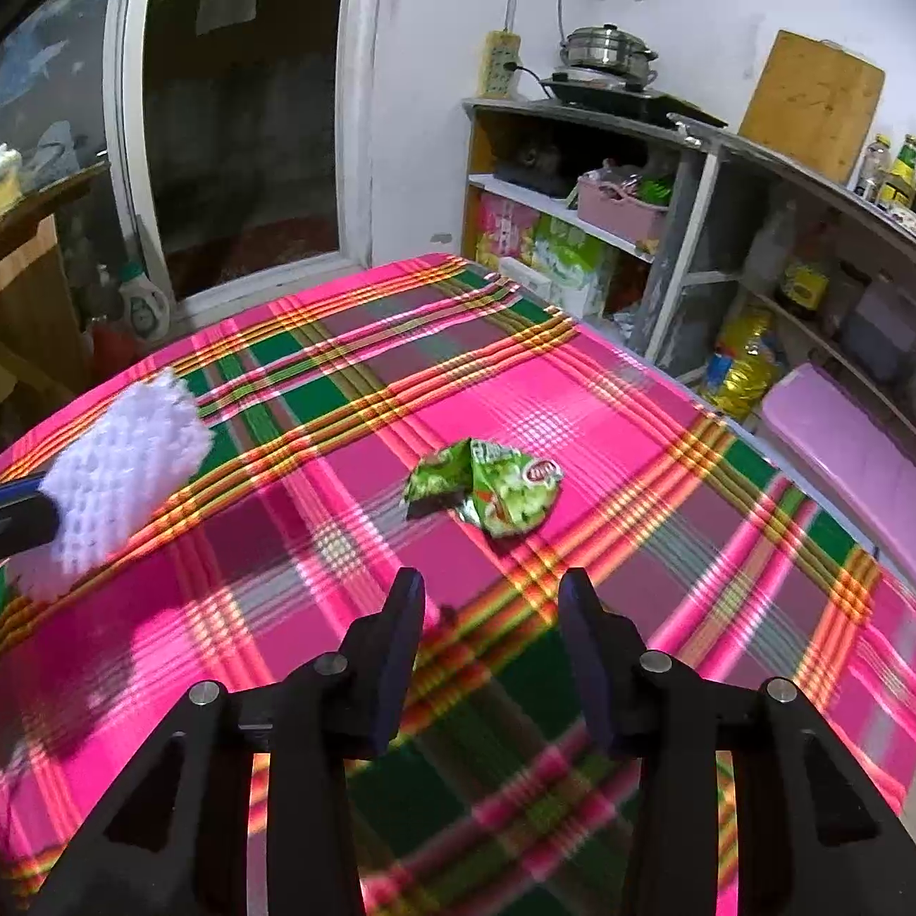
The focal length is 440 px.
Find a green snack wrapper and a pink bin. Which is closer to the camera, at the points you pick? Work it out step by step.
Green snack wrapper: pixel (504, 487), depth ~ 18.6 cm
Pink bin: pixel (605, 205), depth ~ 75.8 cm
Depths: 18.6 < 75.8
Closer to the camera: green snack wrapper
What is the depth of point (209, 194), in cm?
127.5
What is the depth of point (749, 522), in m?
0.22
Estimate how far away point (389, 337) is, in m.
0.30
